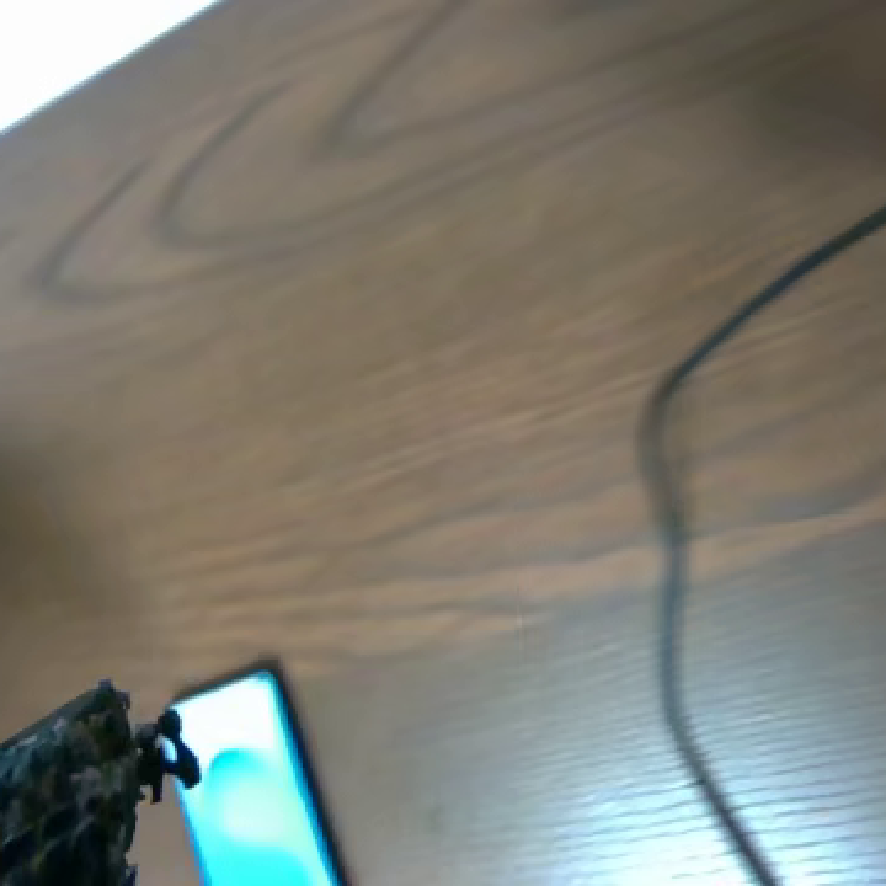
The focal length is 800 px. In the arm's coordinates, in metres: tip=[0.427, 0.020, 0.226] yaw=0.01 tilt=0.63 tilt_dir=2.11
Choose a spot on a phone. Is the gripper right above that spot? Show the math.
Phone: at (259, 828)
Spot straight below the gripper: (715, 589)
Error right in the image ~ -0.210 m
Error up in the image ~ -0.118 m
Image right, in the arm's axes = (cos(yaw), sin(yaw)) = (cos(0.01), sin(0.01)) = (1.000, 0.010)
Image up, in the arm's axes = (-sin(yaw), cos(yaw)) = (-0.010, 1.000)
Move = error right * image right + error up * image up = -0.210 * (1.000, 0.010) + (-0.118) * (-0.010, 1.000) = (-0.209, -0.120) m
New position = tip + move = (0.427, 0.020) + (-0.209, -0.120) = (0.218, -0.100) m
Length of the move = sqrt((-0.209)**2 + (-0.120)**2) = 0.241 m
Lined up (within 0.02 m)? 0.241 >= 0.02, so no
